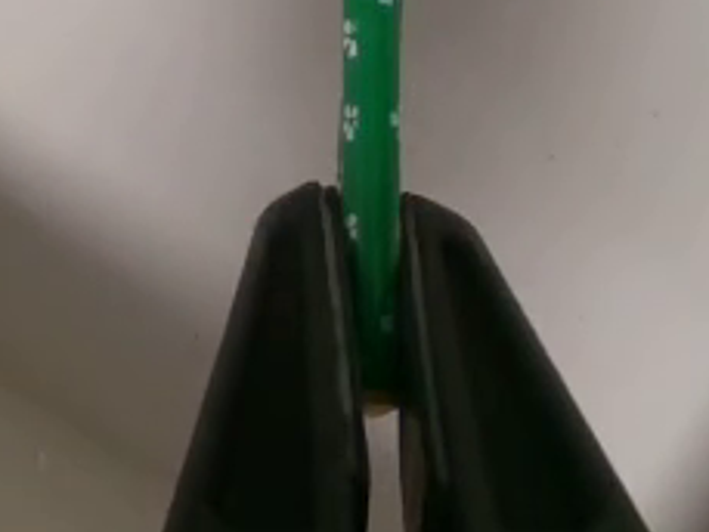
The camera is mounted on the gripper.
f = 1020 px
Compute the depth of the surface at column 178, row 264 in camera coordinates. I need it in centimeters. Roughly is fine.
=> The surface at column 178, row 264 sits about 36 centimeters away.
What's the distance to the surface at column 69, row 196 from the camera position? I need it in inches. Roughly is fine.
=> About 14 inches from the camera.
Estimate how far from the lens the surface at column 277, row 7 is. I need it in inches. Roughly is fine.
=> 14 inches from the camera.
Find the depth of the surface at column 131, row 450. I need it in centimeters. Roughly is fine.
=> Roughly 36 centimeters from the viewpoint.
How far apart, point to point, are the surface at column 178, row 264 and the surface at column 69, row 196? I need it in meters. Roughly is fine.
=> About 0.05 meters.
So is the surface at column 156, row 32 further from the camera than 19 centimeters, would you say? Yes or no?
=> yes
